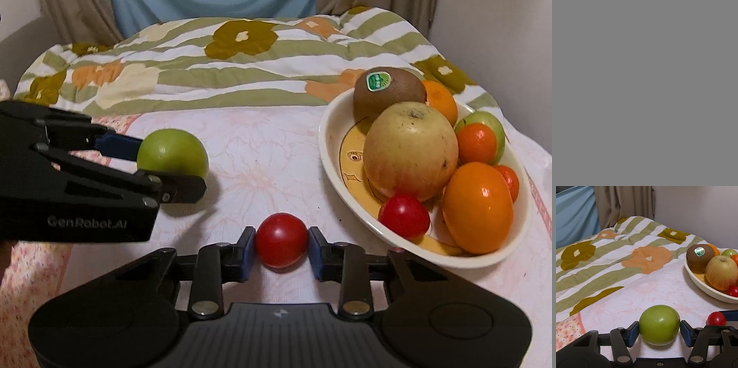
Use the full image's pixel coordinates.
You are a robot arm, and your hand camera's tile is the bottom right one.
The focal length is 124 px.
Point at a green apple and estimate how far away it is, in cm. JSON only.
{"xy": [659, 325], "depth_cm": 12.9}
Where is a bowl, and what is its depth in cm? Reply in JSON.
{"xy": [697, 279], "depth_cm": 21.6}
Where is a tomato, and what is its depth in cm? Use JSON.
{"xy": [716, 318], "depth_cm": 17.2}
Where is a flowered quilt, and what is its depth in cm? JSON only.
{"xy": [604, 259], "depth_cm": 61.2}
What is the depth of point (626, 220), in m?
0.919
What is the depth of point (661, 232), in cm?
88.6
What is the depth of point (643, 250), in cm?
68.6
